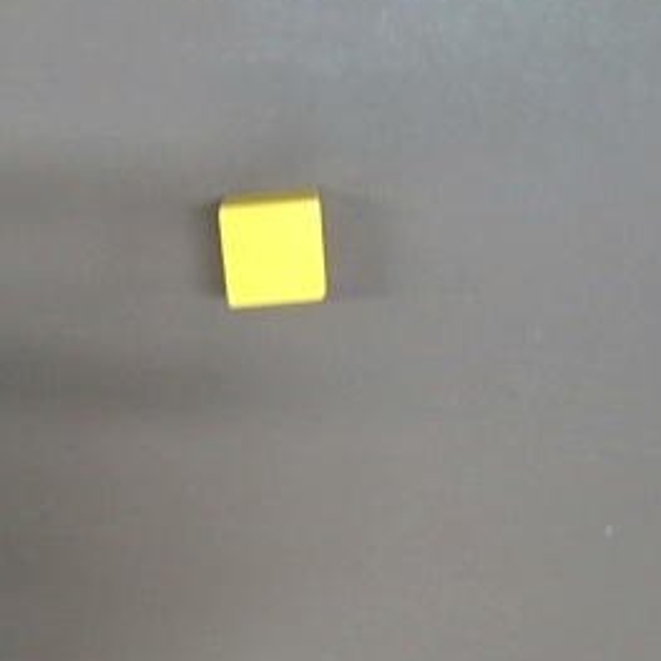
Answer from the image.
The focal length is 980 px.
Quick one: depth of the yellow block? 478 mm.
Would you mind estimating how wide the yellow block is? 50 mm.
